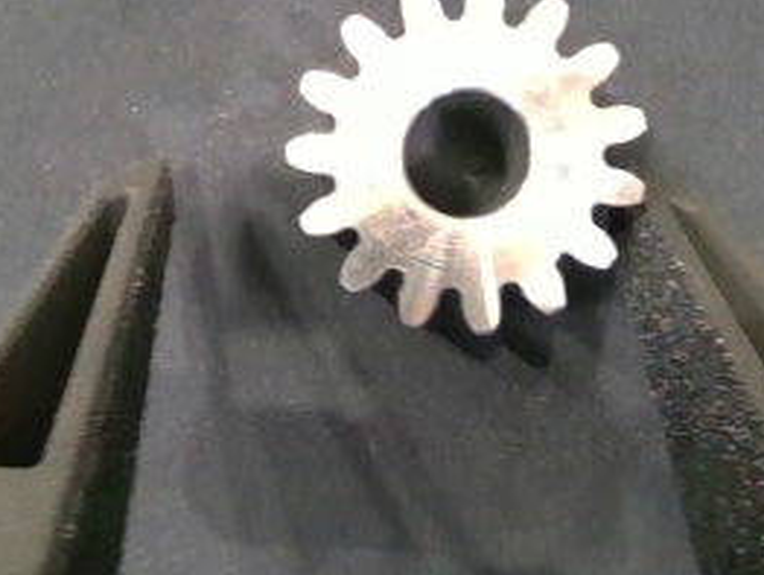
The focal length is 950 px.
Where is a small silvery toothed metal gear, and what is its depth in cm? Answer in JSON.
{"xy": [459, 156], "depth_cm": 13.3}
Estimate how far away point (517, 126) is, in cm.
11.4
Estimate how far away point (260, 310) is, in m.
0.140
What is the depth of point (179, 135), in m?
0.140
